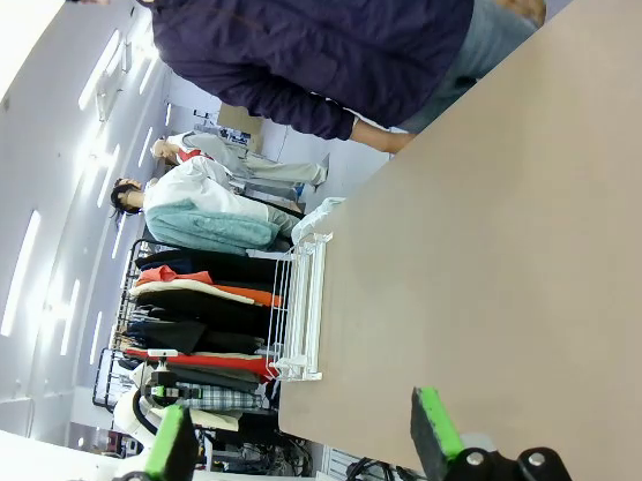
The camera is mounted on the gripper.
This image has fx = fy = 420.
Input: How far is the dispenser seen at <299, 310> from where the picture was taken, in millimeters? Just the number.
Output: 1148
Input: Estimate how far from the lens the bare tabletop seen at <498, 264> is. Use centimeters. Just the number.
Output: 52.7
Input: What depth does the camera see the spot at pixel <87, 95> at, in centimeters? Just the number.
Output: 316.4
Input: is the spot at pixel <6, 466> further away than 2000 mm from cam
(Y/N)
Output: N.
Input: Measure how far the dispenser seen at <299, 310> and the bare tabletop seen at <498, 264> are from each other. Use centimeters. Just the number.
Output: 70.7
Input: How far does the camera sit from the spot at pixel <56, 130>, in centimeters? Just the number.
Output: 287.3
